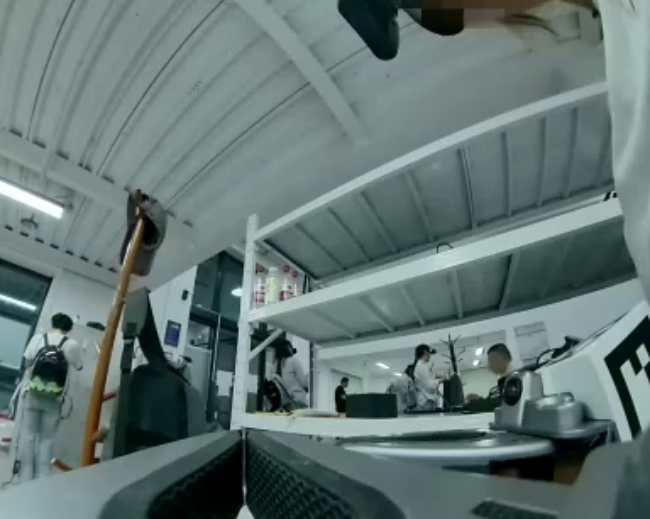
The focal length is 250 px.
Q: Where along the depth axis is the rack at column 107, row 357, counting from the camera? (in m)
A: Depth: 0.46 meters.
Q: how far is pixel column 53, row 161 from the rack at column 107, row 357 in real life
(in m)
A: ~2.28 meters
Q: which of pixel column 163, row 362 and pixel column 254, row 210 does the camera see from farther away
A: The farther one is pixel column 254, row 210.
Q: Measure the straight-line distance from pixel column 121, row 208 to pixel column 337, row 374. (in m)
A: About 5.78 meters apart.
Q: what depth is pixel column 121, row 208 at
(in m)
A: That's 1.94 meters.
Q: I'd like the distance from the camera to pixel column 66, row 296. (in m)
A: Its depth is about 2.39 meters.
